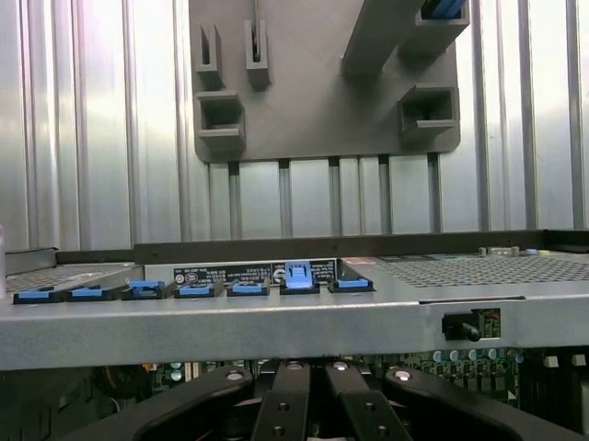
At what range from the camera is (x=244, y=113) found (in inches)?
10.93

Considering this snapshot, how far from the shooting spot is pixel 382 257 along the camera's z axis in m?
0.261

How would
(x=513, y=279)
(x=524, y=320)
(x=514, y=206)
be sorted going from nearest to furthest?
(x=524, y=320)
(x=513, y=279)
(x=514, y=206)

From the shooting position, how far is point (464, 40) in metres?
0.291

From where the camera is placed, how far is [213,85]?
0.270 meters

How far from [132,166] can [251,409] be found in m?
0.242

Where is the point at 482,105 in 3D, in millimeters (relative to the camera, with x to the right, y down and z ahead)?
(153, -97, 290)

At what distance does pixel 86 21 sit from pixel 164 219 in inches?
6.62

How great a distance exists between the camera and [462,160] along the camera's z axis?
0.289 meters

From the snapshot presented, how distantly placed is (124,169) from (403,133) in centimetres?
21.8

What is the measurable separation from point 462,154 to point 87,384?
302 millimetres

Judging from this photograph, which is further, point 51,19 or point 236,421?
point 51,19

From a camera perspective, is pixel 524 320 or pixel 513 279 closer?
pixel 524 320

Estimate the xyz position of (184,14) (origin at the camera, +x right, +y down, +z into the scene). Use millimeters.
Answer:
(-87, -167, 284)

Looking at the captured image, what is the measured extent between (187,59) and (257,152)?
9.3 cm

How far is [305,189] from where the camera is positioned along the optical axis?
0.942 ft

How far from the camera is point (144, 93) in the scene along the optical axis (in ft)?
0.931

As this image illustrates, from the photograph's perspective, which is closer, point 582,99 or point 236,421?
point 236,421

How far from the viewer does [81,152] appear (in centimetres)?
28.3

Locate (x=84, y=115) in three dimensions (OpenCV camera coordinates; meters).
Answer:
(-0.165, -0.086, 0.282)

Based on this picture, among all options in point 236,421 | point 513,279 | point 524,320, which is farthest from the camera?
point 513,279

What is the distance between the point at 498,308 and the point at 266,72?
218 mm

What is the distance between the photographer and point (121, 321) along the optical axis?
116mm
